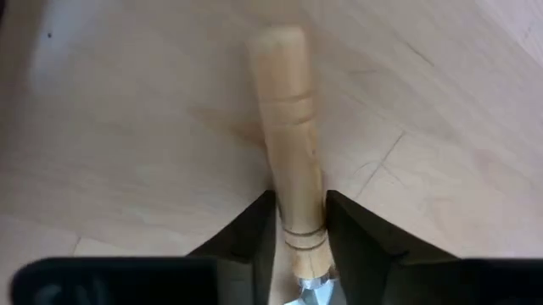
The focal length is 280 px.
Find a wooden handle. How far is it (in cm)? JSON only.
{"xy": [277, 49], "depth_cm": 7.7}
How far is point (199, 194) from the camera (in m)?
0.102
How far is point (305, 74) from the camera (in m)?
0.082
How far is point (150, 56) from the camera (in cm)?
8.1
